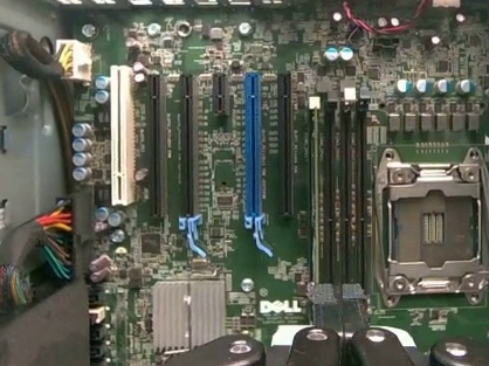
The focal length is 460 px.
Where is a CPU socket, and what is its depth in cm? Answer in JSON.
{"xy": [429, 250], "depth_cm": 30.3}
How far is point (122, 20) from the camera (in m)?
0.299
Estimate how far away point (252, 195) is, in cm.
29.3
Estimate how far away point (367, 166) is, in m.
0.304
